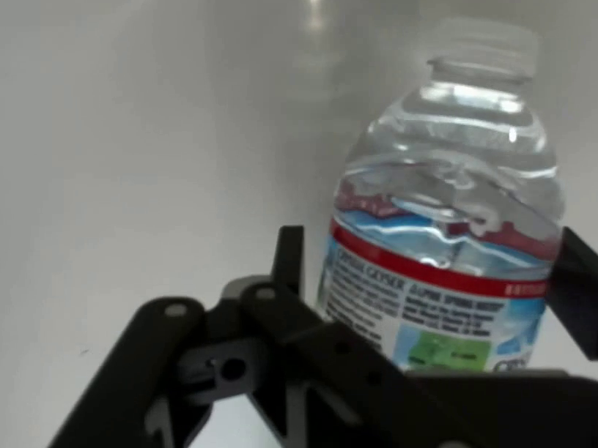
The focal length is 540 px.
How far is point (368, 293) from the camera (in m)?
0.138
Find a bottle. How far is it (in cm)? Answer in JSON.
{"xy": [443, 240], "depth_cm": 12.6}
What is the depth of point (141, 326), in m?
0.106
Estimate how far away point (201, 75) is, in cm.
16.7
